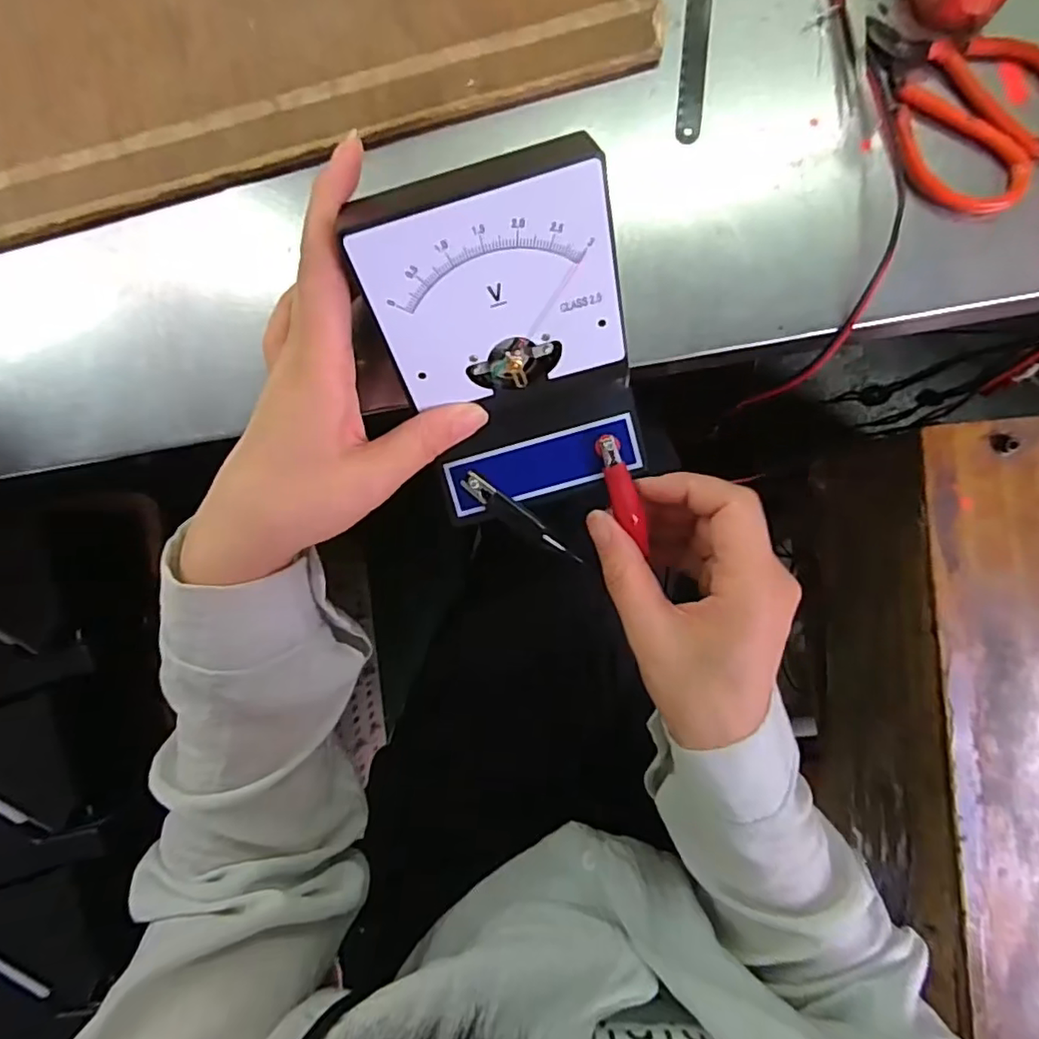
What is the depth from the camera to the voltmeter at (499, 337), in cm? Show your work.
Edges: (461, 168), (563, 496)
Actual span across the view ≈ 13.6 cm
Apparent span = √((563 − 461)² + (496 − 168)²) = 343 px
Focal length ≈ 600 px
Distance = focal length × actual span / apparent span = 600 × 13.6 / 343 = 23.8 cm
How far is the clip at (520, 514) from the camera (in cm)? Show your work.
Edges: (462, 480), (579, 563)
Actual span across the view ≈ 6.5 cm
Apparent span = √((579 − 462)² + (563 − 480)²) = 143 px
Distance = focal length × actual span / apparent span = 600 × 6.5 / 143 = 27.3 cm
